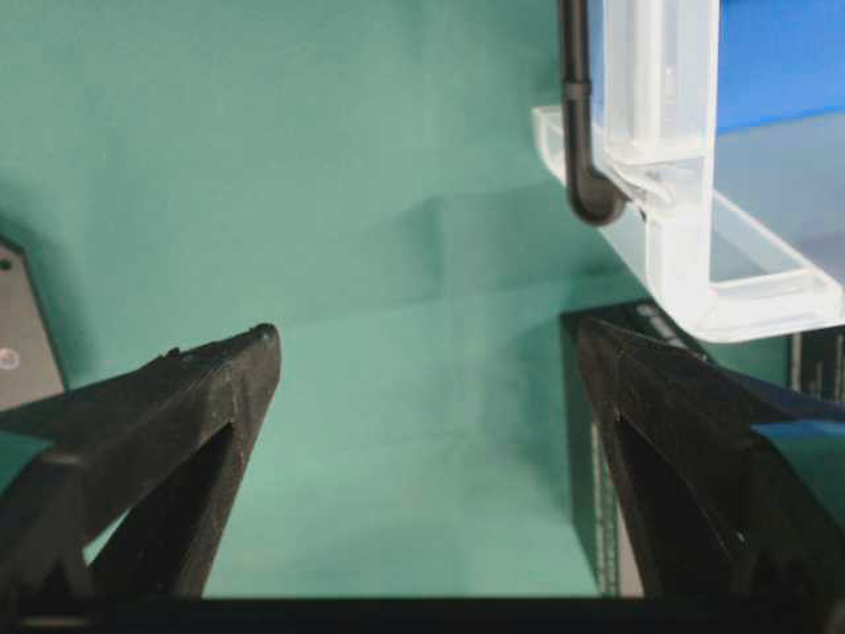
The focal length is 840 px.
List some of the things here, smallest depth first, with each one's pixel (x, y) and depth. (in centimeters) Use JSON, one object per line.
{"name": "black metal hook", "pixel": [593, 197], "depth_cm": 29.0}
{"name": "clear plastic bin", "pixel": [737, 231], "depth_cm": 29.6}
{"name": "blue plastic object", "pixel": [780, 60], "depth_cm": 36.6}

